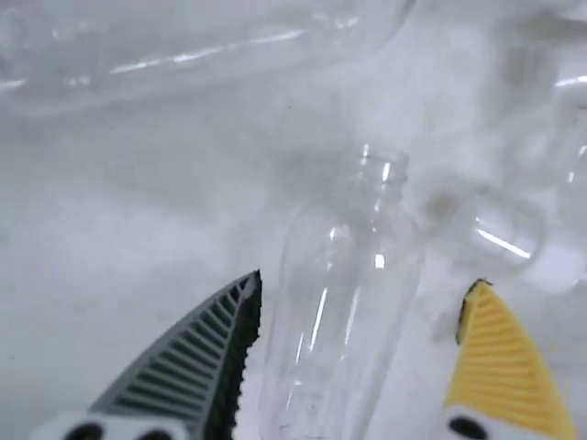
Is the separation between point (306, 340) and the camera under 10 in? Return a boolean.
true
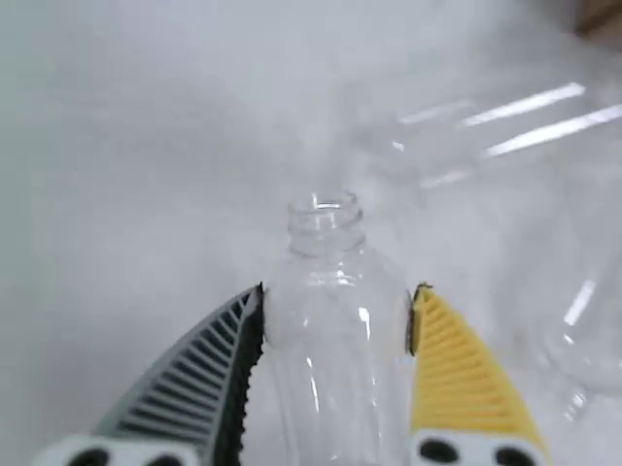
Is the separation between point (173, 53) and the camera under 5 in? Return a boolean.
false
